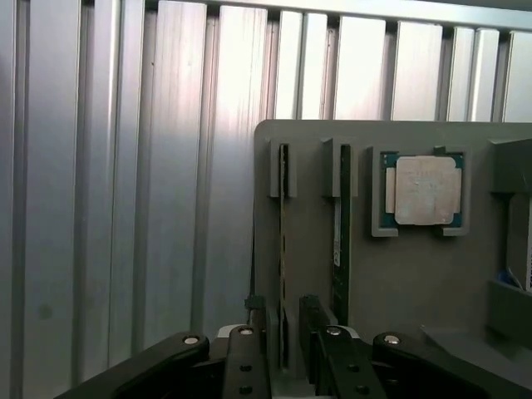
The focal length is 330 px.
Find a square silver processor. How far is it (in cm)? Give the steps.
Location: (427, 190)
Edges: (427, 156), (427, 224)
Span in the image = 224 - 156 = 68 px
True span ≈ 4.3 cm
Distance = focal length * true span / span in the image = 330 * 4.3 / 68 = 20.9 cm
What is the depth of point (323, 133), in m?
0.214
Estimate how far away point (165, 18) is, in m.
0.212
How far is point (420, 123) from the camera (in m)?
0.217
